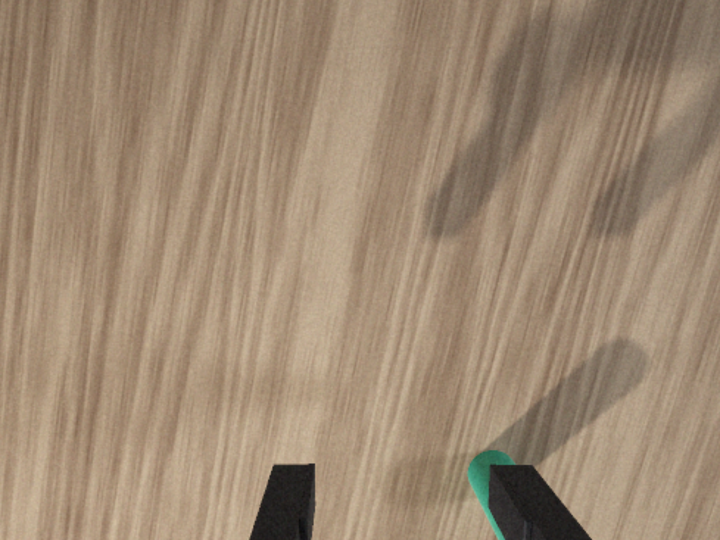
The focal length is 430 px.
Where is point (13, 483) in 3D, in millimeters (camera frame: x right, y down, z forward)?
(-202, 125, 235)

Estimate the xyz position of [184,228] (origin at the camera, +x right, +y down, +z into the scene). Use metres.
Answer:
(-0.094, -0.021, 0.226)

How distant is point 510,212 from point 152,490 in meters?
0.256

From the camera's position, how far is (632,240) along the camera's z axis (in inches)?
9.30

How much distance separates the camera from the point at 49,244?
0.224 m

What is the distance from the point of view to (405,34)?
222mm

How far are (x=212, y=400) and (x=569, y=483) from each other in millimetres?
211

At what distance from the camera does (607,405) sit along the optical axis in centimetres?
24.4

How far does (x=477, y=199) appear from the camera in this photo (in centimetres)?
23.1

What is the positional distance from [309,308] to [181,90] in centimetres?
13.0

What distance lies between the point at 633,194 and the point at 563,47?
0.276 ft

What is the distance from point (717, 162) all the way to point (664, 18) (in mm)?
78

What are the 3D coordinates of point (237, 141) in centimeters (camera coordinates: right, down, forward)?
(-6.4, -6.6, 22.3)

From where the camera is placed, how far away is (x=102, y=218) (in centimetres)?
22.4

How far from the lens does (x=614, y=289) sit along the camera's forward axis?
0.238m

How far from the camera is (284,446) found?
23.9 centimetres

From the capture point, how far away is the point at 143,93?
0.219 m
